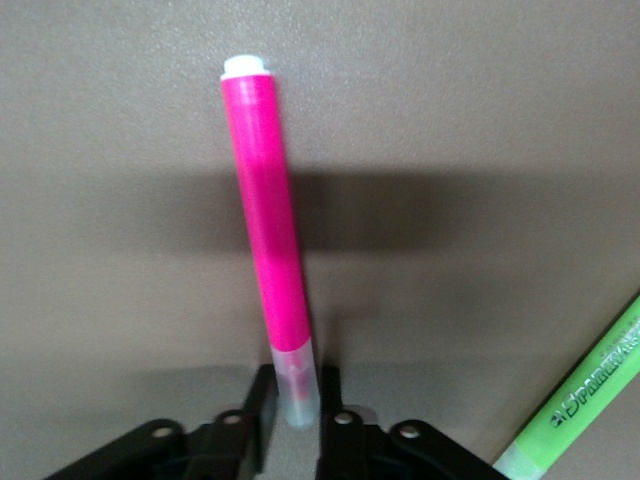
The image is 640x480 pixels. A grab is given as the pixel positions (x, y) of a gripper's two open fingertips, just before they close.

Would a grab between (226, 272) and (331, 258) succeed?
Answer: Yes

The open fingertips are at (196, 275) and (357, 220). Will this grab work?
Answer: Yes

